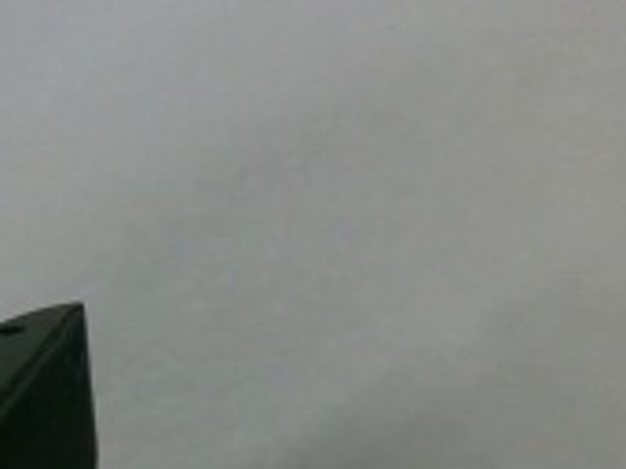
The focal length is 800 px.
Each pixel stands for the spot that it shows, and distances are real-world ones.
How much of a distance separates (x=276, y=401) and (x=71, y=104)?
0.277ft

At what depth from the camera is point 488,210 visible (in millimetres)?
160

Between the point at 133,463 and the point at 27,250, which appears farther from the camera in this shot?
the point at 27,250

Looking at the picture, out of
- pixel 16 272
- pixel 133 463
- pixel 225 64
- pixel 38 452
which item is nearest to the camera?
pixel 38 452

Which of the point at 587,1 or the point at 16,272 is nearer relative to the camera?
the point at 16,272

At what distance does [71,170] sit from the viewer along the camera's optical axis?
172 mm

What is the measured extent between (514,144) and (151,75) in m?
0.082

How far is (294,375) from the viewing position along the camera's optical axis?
0.479ft

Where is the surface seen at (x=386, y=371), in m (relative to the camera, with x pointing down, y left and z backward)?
(0.025, -0.013, -0.145)

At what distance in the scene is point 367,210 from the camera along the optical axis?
0.162 m

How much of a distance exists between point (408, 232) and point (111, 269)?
0.060 m

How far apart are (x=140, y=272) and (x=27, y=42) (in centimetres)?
7.0

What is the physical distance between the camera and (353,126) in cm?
17.2

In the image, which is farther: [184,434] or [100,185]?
[100,185]

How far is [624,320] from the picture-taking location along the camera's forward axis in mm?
147

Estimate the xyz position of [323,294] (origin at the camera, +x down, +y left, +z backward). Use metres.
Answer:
(0.012, -0.002, -0.154)

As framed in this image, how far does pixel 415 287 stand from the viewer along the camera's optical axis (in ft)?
0.503

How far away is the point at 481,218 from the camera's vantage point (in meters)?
0.160

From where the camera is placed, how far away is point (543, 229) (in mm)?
158

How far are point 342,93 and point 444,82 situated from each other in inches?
0.88

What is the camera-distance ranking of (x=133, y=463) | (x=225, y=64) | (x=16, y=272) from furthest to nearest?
(x=225, y=64), (x=16, y=272), (x=133, y=463)

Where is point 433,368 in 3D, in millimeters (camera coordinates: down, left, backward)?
(25, -22, -145)

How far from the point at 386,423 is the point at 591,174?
67 millimetres
